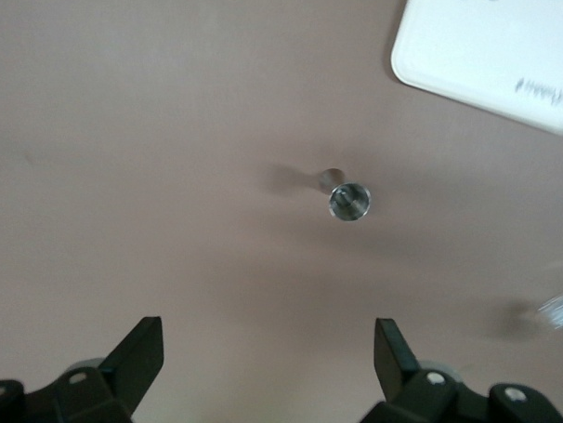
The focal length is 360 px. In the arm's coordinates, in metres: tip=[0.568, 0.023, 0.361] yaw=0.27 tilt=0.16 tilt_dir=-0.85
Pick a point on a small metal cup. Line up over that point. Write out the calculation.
Small metal cup: pixel (348, 197)
Spot straight below the gripper: (265, 188)
Gap right in the image ≈ 0.096 m
Gap up in the image ≈ 0.007 m, after correcting for the viewing angle (in raw pixels, the point is below the landing spot)
Image right, in the arm's axes = (cos(yaw), sin(yaw)) = (cos(0.27), sin(0.27)) = (0.964, 0.267)
Image up, in the arm's axes = (-sin(yaw), cos(yaw)) = (-0.267, 0.964)
Move = gap right · image right + gap up · image up = 0.096 · (0.964, 0.267) + 0.007 · (-0.267, 0.964) = (0.091, 0.032) m
New position = tip + move = (0.568, 0.023) + (0.091, 0.032) = (0.659, 0.055) m
Distance to move = √(0.091² + 0.032²) = 0.096 m
Already lined up (within 0.02 m)? 0.096 ≥ 0.02, so no
